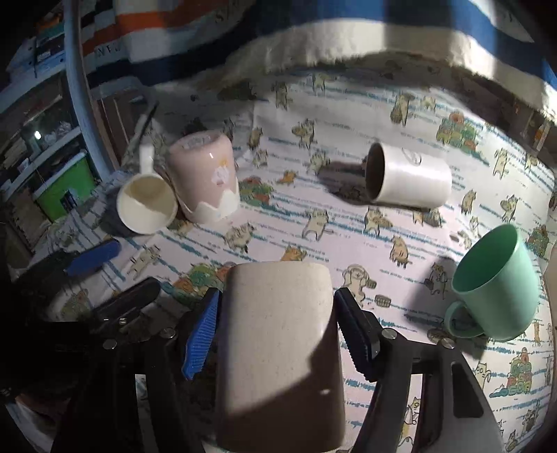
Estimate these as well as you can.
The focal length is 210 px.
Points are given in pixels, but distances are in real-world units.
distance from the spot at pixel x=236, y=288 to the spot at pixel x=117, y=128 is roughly 145.3 centimetres
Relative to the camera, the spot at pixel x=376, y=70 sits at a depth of 27.7 centimetres.
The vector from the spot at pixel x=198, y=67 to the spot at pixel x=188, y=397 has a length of 44.0 centimetres.
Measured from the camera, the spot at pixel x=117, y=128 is 92.4 centimetres away.
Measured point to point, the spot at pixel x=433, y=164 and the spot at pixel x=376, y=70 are 22.2 centimetres apart.
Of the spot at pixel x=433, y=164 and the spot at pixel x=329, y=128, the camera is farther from the spot at pixel x=329, y=128.
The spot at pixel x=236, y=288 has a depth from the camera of 10.9 centimetres.
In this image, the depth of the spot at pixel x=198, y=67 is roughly 26.0 centimetres.
